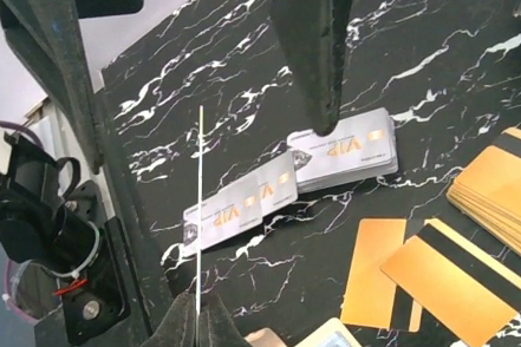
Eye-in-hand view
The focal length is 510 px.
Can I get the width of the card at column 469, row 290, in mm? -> 54 millimeters
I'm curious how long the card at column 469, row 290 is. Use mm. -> 83 millimeters
